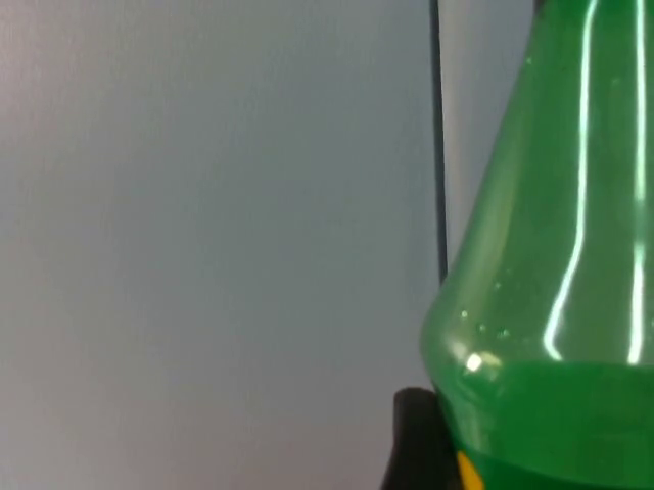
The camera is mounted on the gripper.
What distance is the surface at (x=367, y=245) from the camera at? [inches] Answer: About 9.7 in.
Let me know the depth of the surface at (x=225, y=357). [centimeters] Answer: Close to 27.3 cm.
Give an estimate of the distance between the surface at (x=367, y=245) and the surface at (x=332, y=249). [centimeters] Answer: roughly 1.4 cm
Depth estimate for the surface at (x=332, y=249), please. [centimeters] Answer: The depth is 25.0 cm.
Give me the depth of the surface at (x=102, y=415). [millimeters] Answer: 295 mm, roughly.
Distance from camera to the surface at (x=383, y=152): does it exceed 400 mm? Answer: no
